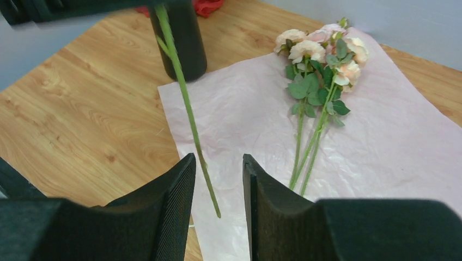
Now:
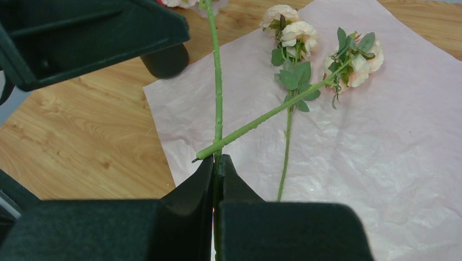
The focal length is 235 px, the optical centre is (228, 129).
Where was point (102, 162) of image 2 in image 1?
[106, 155]
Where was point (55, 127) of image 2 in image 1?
[56, 110]
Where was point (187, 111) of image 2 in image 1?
[201, 118]
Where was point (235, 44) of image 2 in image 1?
[252, 62]
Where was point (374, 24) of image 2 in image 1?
[378, 69]
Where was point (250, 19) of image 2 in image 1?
[268, 42]
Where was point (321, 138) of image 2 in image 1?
[326, 163]
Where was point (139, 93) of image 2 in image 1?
[152, 92]
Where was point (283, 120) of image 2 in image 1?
[292, 141]
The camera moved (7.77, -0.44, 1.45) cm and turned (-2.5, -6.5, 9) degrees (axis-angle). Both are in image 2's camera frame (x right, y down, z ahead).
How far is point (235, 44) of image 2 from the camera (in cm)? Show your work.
Same point in image 1: (252, 62)
Lens distortion: small
With the camera's turn undone = (252, 62) rotated by (2.5, 6.5, -9) degrees = (268, 44)
Parallax in x = 268 − 235 = 33 px
Pixels from centre = 268 − 228 = 40 px
Depth = (focal length × move right − pixels from centre × move ahead) / parallax = (235 × 7.77 − 40 × 1.45) / 33 = (1825.95 − 58) / 33 = 1767.95 / 33 = 53.6 cm
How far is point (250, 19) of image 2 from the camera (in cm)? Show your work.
Same point in image 1: (268, 42)
Lens distortion: small
With the camera's turn undone = (268, 42) rotated by (2.5, 6.5, -9) degrees = (281, 20)
Parallax in x = 281 − 250 = 31 px
Pixels from centre = 281 − 228 = 53 px
Depth = (focal length × move right − pixels from centre × move ahead) / parallax = (235 × 7.77 − 53 × 1.45) / 31 = (1825.95 − 76.85) / 31 = 1749.1 / 31 = 56.4 cm
